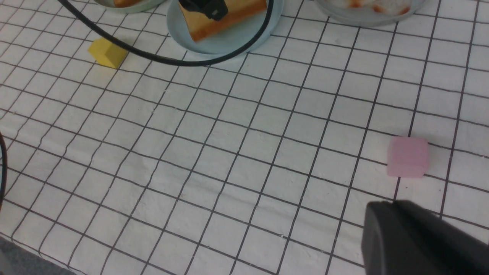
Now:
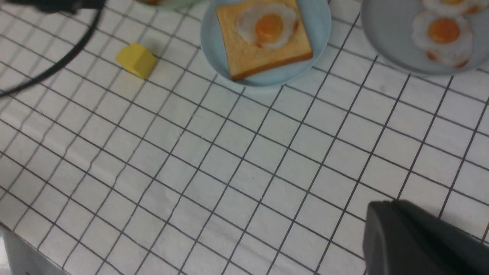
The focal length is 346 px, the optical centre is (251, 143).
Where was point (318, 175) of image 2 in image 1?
[290, 121]
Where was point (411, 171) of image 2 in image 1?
[375, 102]
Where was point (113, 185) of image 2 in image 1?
[89, 164]
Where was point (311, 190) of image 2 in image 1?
[285, 134]
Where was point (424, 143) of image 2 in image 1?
[382, 77]
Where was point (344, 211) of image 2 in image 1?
[319, 147]
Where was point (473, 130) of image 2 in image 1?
[424, 60]
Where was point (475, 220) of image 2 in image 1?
[441, 133]
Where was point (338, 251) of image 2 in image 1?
[318, 183]
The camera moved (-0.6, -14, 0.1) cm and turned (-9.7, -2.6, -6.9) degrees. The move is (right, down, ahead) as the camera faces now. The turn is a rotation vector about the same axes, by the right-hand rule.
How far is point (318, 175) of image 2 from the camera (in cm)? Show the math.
Same point in image 1: (290, 121)
Lens distortion: small
With the camera's turn undone = (290, 121) rotated by (9.7, 2.6, 6.9) degrees = (313, 67)
Parallax in y = 67 - 175 = -108 px
Pixels from centre = 67 - 143 = -76 px
Depth = (focal length * move down - pixels from centre * move ahead) / parallax = (346 * (-14) - (-76) * 0.1) / (-108) = (-4844 - (-7.6)) / (-108) = -4836.4 / (-108) = 44.8 cm
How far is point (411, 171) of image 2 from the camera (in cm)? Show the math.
Same point in image 1: (375, 102)
Lens distortion: small
With the camera's turn undone = (375, 102) rotated by (9.7, 2.6, 6.9) degrees = (405, 57)
Parallax in y = 57 - 171 = -114 px
Pixels from centre = 57 - 143 = -86 px
Depth = (focal length * move down - pixels from centre * move ahead) / parallax = (346 * (-14) - (-86) * 0.1) / (-114) = (-4844 - (-8.6)) / (-114) = -4835.4 / (-114) = 42.4 cm
